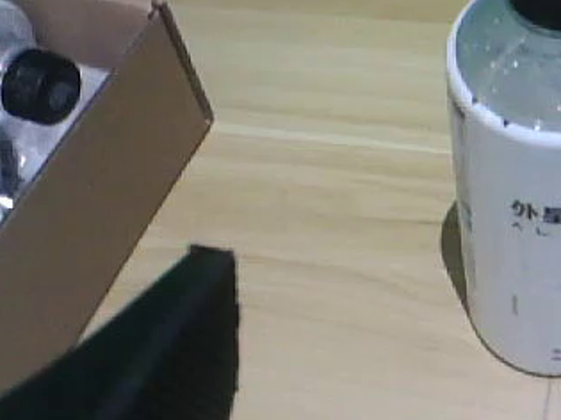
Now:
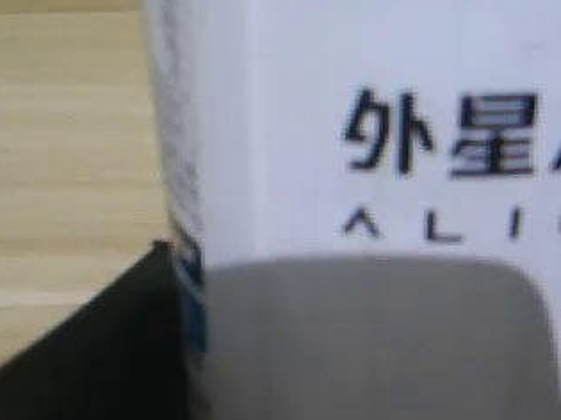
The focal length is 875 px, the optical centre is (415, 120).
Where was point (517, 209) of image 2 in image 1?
moved
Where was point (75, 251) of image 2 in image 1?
[413, 137]
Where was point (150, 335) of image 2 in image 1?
on the gripper
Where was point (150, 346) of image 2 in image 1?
on the gripper
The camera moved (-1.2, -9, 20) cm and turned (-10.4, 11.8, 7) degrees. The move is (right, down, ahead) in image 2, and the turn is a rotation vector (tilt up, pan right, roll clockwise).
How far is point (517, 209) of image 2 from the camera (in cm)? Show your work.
Same point in image 1: it moved, so can't triangulate
Estimated depth ≈ 7.4 cm
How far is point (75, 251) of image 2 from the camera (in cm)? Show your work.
Same point in image 1: (413, 137)
Lens distortion: small
Without the rotation = (413, 137) rotated by (10.4, -11.8, -7) degrees = (221, -13)
Shift in y = -13 - 251 = -264 px
Pixels from centre = -13 - 120 = -133 px
Depth = (focal length * move down - pixels from centre * move ahead) / shift = (875 * (-9) - (-133) * 20) / (-264) = (-7875 - (-2660)) / (-264) = -5215 / (-264) = 19.8 cm
